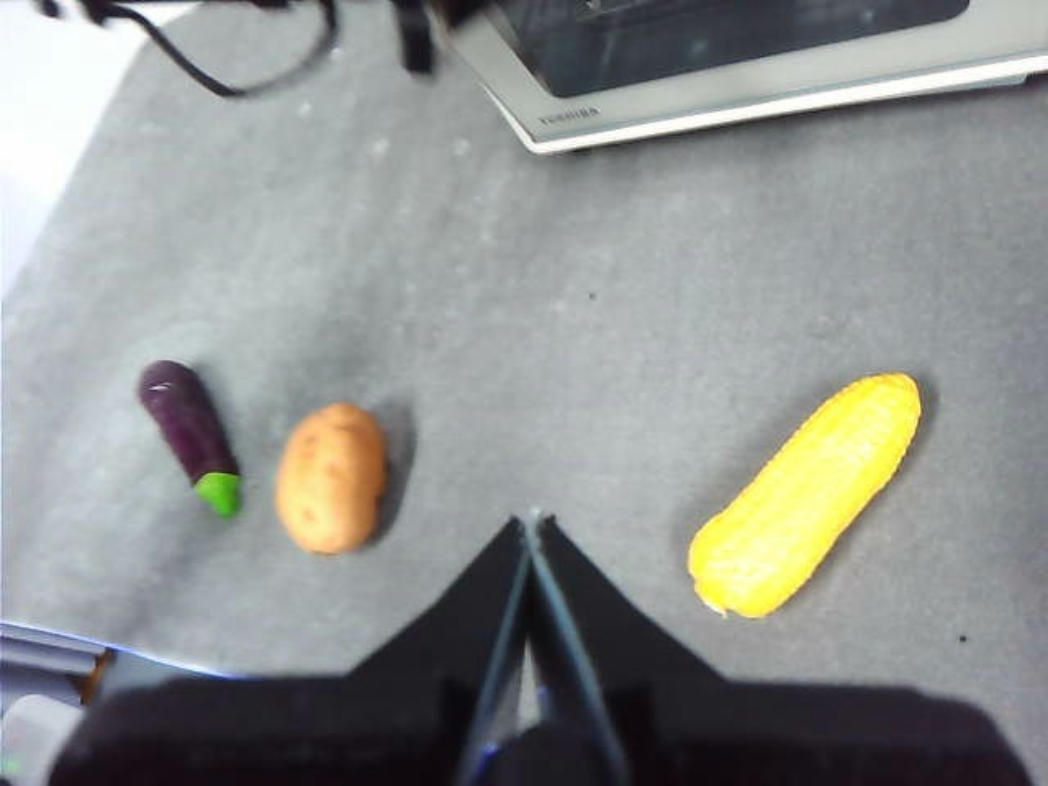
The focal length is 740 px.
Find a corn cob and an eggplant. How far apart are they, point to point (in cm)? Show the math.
Corn cob: at (806, 493), depth ≈ 30.6 cm
Eggplant: at (190, 436), depth ≈ 53.5 cm
Difference across the image ≈ 36.1 cm
Depth difference = 53.5 - 30.6 = 22.9 cm
Distance = sqrt(difference across the image^2 + depth difference^2) = sqrt(36.1^2 + 22.9^2) = 42.8 cm
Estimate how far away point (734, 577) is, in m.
0.305
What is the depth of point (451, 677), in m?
0.078
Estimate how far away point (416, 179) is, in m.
0.597
